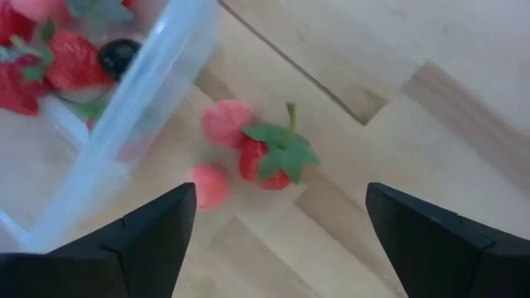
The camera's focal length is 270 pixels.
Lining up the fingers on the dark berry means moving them nine centimetres left and five centimetres up.
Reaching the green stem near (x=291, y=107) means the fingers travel zero centimetres right, two centimetres up and five centimetres forward.
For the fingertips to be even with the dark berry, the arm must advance six centimetres.
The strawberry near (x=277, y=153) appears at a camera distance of thirteen centimetres.
